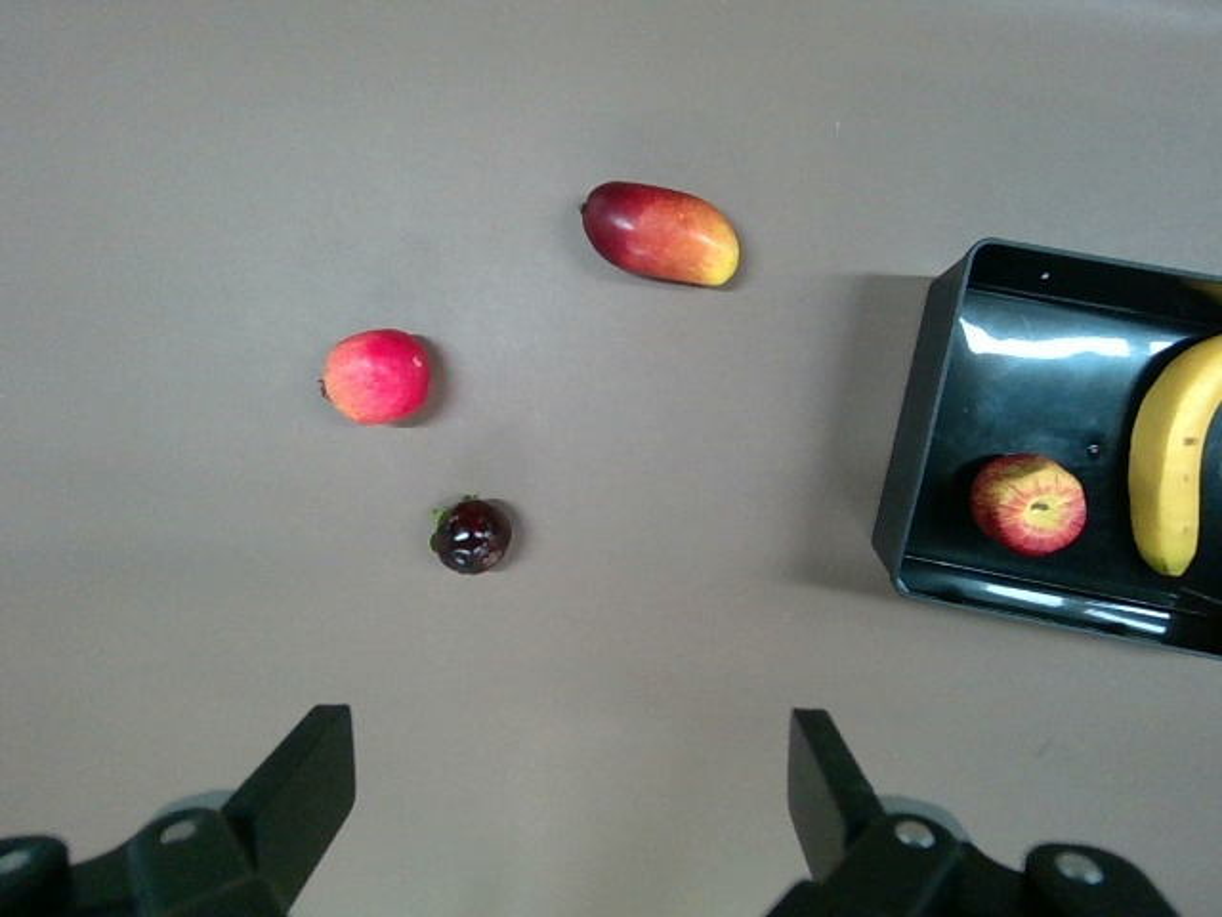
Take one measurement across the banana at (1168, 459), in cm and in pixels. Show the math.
Actual size: about 16.2 cm
Edges: (1151, 565), (1187, 348)
Size in the image = sqrt((1187 - 1151)^2 + (565 - 348)^2) = 220 px
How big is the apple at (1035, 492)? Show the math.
Actual size: about 6.8 cm
Edges: (1001, 544), (1055, 463)
Size in the image = sqrt((1055 - 1001)^2 + (544 - 463)^2) = 97 px
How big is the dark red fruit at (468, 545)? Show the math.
Actual size: about 5.9 cm
Edges: (462, 571), (480, 499)
Size in the image = sqrt((480 - 462)^2 + (571 - 499)^2) = 74 px
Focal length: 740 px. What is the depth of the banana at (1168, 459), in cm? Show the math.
Distance = focal length * actual size / size in the image = 740 * 16.2 / 220 = 54.5 cm
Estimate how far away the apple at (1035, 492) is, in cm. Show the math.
Distance = focal length * actual size / size in the image = 740 * 6.8 / 97 = 51.9 cm
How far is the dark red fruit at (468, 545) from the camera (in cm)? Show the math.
Distance = focal length * actual size / size in the image = 740 * 5.9 / 74 = 59.0 cm
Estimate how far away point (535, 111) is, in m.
0.583
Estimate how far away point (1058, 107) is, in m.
0.548
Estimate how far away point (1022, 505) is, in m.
0.518
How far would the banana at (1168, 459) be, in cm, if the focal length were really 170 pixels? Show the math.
Distance = focal length * actual size / size in the image = 170 * 16.2 / 220 = 12.5 cm
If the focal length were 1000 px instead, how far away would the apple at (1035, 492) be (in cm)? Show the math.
Distance = focal length * actual size / size in the image = 1000 * 6.8 / 97 = 70.1 cm
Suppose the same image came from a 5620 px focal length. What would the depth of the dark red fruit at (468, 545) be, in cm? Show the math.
Distance = focal length * actual size / size in the image = 5620 * 5.9 / 74 = 448.1 cm
